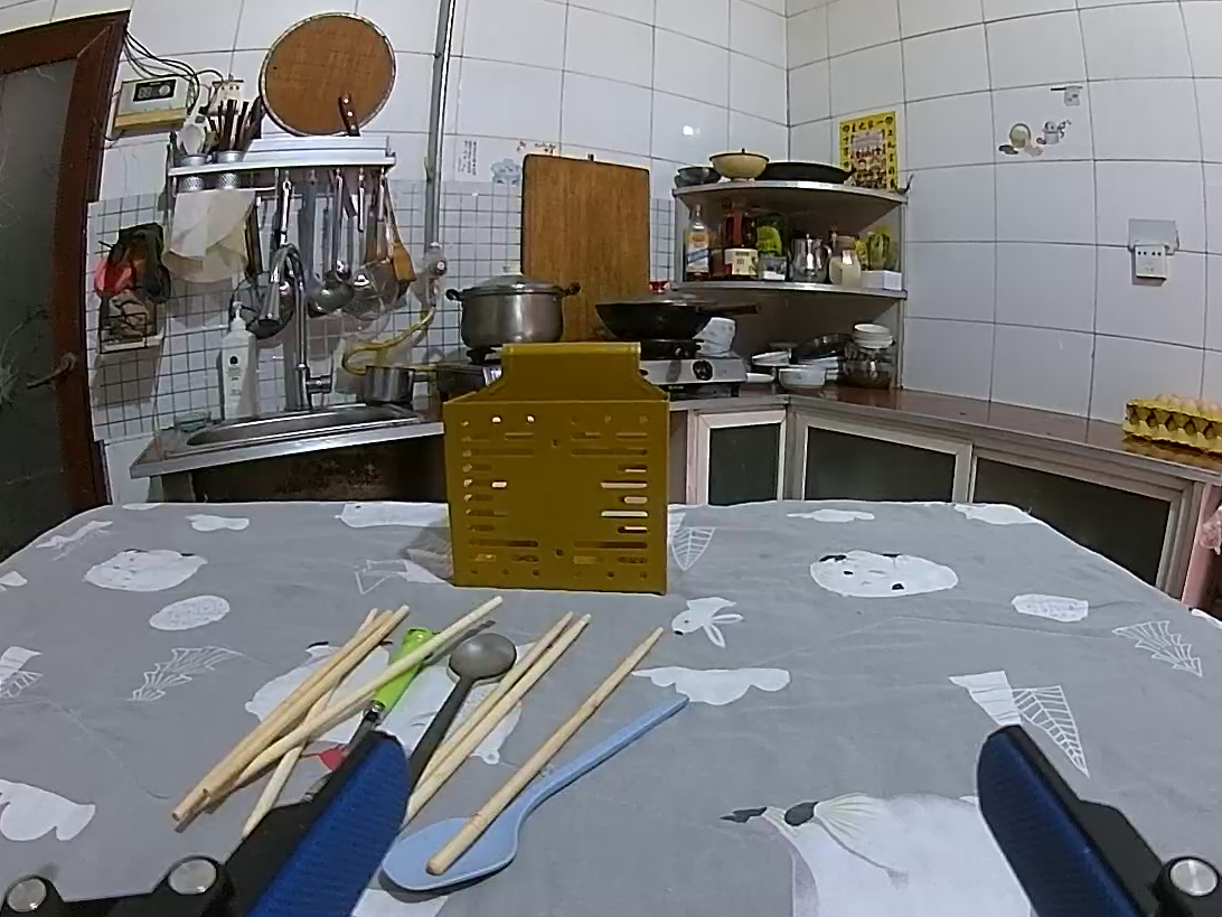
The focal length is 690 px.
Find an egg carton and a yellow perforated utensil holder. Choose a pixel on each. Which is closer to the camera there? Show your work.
Egg carton: pixel (1190, 420), depth ≈ 119.4 cm
Yellow perforated utensil holder: pixel (556, 502), depth ≈ 45.1 cm
Depths: 45.1 < 119.4
Closer: yellow perforated utensil holder
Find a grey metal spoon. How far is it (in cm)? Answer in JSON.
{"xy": [478, 662], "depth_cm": 34.3}
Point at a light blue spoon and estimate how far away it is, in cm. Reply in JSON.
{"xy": [508, 820], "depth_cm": 23.7}
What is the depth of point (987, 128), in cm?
167.4
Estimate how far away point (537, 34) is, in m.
1.63
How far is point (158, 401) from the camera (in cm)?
129.7
